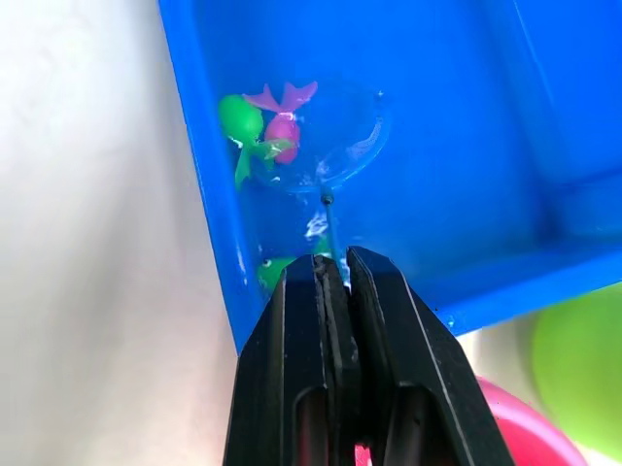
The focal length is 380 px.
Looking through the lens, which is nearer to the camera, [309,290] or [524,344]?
[309,290]

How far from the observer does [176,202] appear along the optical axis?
18.2 centimetres

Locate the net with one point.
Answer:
[325,159]

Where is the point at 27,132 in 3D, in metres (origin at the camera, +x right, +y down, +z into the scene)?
(-0.133, -0.046, 0.177)

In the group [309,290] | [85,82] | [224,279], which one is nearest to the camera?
[309,290]

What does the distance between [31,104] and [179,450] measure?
0.579 feet

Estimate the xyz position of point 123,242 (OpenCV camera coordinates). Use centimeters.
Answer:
(-8.7, 0.6, 17.6)

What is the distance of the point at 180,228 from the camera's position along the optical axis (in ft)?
0.589

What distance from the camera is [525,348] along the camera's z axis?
201 millimetres

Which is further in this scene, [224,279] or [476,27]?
[476,27]

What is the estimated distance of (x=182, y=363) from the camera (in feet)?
0.567

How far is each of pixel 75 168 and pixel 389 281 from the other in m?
0.169

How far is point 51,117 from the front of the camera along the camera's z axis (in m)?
0.180

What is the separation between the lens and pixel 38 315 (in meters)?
0.165

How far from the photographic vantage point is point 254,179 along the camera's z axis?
0.581 ft

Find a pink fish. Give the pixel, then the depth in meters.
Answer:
(282, 120), 0.177 meters

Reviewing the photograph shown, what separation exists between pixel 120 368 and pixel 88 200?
79 mm

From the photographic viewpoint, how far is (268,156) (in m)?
0.174
